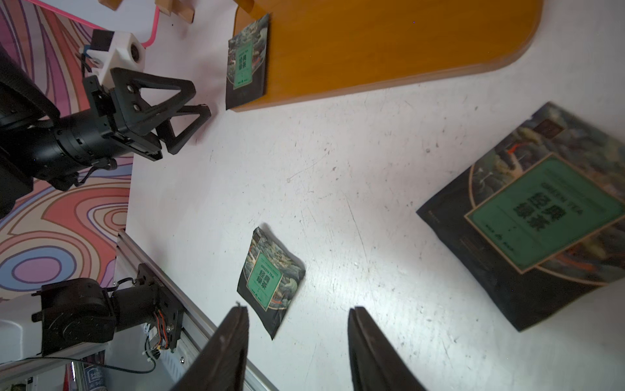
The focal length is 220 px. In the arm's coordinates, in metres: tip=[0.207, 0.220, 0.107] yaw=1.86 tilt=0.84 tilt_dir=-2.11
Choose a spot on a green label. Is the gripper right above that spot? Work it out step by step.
Green label: at (265, 276)
Where the gripper would land: (378, 277)
Error right in the picture ~ -0.120 m
Error up in the picture ~ -0.013 m
Picture right, in the arm's axes = (cos(yaw), sin(yaw)) = (cos(1.86), sin(1.86)) = (-0.285, 0.958)
Picture up, in the arm's axes = (-sin(yaw), cos(yaw)) = (-0.958, -0.285)
Move = error right * picture right + error up * picture up = -0.120 * (-0.285, 0.958) + (-0.013) * (-0.958, -0.285) = (0.047, -0.111) m
Goal = tip + move = (0.207, 0.220) + (0.047, -0.111) = (0.254, 0.109) m
Length of the move = sqrt(0.047**2 + (-0.111)**2) = 0.121 m
Lined up (within 0.02 m)? 0.121 >= 0.02, so no
